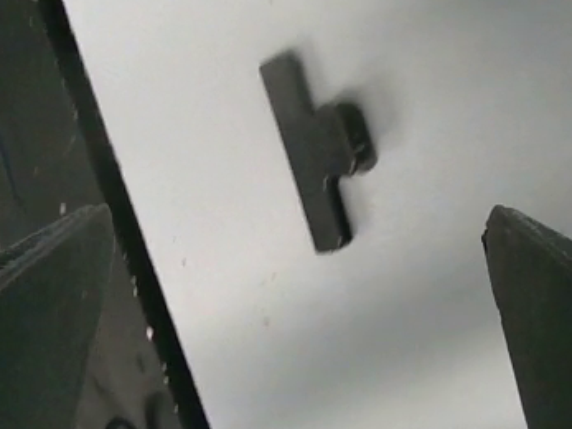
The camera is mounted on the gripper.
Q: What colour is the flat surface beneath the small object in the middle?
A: The surface is white or light grey.
Q: How much space is there between your fingertips and the spot at (x=318, y=149)?
A: ~0.165 m.
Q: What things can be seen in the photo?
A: A small object on a flat panel or surface, a dark area along the left side, and two gripper fingers at the edges.
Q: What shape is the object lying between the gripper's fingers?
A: Roughly a T shape
